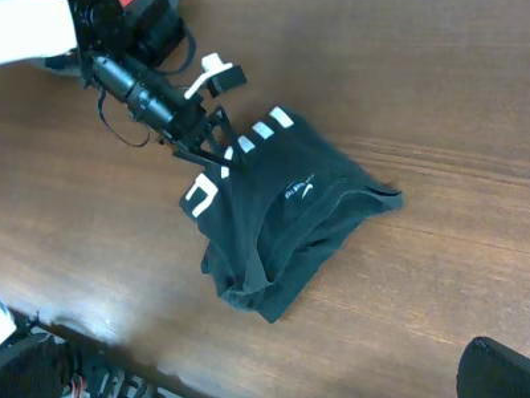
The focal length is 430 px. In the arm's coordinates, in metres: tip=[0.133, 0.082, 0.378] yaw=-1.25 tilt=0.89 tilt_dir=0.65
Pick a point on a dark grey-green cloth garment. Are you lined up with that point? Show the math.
Dark grey-green cloth garment: pixel (277, 210)
Where the gripper would land if lowered vertically: (406, 377)
Offset right in the image ≈ -0.120 m
Offset up in the image ≈ 0.180 m
Image right, in the arm's axes = (cos(yaw), sin(yaw)) = (cos(-1.25), sin(-1.25)) = (0.315, -0.949)
Image up, in the arm's axes = (-sin(yaw), cos(yaw)) = (0.949, 0.315)
Move = offset right × image right + offset up × image up = -0.120 × (0.315, -0.949) + 0.180 × (0.949, 0.315) = (0.133, 0.171) m
Target = tip + move = (0.133, 0.082) + (0.133, 0.171) = (0.266, 0.253) m
Length of the move = √(0.133² + 0.171²) = 0.217 m
Lined up (within 0.02 m)? 0.217 ≥ 0.02, so no
